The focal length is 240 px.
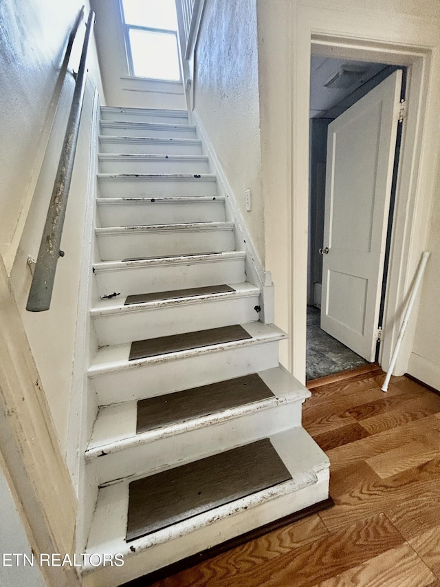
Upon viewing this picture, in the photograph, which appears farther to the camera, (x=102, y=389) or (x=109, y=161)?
(x=109, y=161)

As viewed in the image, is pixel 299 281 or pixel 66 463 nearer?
pixel 66 463

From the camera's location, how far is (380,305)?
1.80 meters

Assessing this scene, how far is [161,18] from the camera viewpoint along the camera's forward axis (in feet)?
11.5

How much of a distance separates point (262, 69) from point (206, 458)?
1.71 m

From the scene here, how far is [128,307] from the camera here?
3.81 feet

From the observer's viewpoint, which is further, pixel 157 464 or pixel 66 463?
pixel 157 464

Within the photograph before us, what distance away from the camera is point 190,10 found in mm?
2262

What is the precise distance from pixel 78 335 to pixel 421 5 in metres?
2.29

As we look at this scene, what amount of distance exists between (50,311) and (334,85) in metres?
2.64

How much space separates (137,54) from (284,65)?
3588mm

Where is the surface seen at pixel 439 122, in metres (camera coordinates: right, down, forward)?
(1.25, -0.97, 1.39)

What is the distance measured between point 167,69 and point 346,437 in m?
4.89

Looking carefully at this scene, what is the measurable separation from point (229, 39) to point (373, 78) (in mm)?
1275

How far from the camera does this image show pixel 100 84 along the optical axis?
10.2 ft

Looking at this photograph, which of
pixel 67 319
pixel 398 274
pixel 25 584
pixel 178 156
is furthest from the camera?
pixel 178 156

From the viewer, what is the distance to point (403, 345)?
1.72 meters

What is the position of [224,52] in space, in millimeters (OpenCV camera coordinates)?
(28, -1498, 1521)

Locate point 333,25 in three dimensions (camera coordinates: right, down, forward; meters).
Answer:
(0.53, -1.26, 1.15)

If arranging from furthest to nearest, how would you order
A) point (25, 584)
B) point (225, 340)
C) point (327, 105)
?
1. point (327, 105)
2. point (225, 340)
3. point (25, 584)

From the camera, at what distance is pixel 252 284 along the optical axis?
1440mm

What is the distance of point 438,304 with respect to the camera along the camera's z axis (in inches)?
60.5

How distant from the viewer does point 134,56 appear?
11.3 ft
